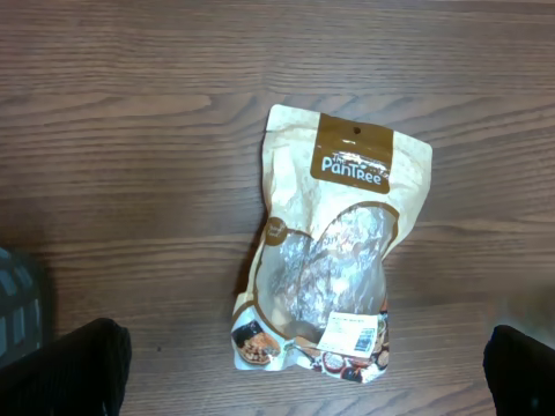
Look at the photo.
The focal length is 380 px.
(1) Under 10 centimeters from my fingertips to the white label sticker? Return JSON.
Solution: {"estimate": false}
